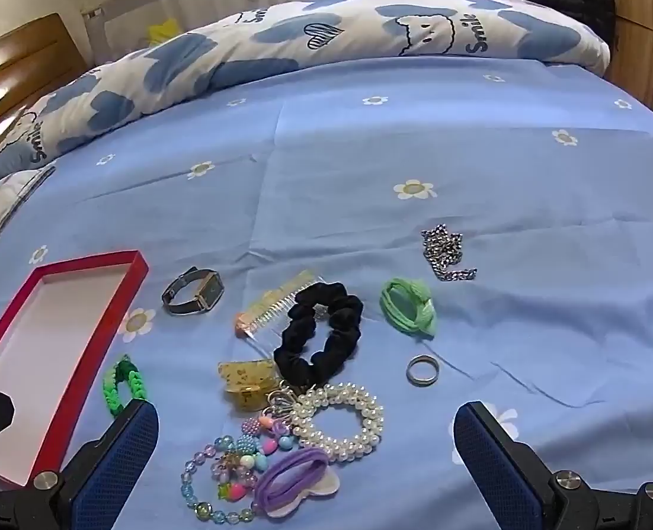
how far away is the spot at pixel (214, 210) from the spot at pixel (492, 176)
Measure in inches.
~14.0in

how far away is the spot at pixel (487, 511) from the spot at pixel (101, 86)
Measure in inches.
~47.0in

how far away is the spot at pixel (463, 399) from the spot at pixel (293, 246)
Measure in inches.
~8.8in

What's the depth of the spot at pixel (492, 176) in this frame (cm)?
~41.7cm

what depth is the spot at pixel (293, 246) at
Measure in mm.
~371mm

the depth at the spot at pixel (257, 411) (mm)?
~244mm

